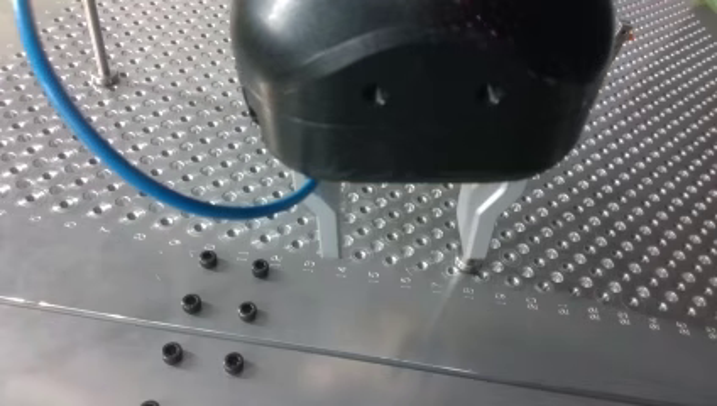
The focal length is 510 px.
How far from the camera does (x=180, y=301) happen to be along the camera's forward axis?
0.282m

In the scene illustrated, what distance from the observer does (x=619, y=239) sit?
37.5 cm

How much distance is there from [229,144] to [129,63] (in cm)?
12.6

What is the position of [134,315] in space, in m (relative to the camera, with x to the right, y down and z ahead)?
(-0.120, 0.053, 0.272)

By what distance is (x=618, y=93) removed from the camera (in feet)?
1.720

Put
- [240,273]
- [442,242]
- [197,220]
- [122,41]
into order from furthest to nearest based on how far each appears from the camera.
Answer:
[122,41] > [442,242] > [197,220] > [240,273]

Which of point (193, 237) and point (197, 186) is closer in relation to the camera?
point (193, 237)

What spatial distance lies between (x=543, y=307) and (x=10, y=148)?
0.357 m

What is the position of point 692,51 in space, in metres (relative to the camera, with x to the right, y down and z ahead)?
(0.402, -0.199, 0.629)

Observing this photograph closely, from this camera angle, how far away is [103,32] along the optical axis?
44.5 cm

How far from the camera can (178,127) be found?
14.87 inches

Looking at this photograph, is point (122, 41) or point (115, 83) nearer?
point (115, 83)

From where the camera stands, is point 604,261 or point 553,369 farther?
point 604,261

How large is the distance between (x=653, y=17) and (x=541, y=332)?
57.0 cm

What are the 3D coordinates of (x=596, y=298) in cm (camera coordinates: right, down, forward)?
(15.0, 5.4, 33.3)

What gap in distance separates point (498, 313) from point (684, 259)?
0.538ft

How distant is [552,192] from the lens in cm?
39.9

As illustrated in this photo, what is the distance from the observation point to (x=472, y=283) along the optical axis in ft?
1.065

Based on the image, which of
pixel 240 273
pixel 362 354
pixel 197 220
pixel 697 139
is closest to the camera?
pixel 362 354

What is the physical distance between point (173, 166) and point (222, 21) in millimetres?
205

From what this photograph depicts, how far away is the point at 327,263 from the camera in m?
0.316

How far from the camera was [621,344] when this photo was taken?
0.312 metres

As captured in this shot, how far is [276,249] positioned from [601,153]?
29.9cm
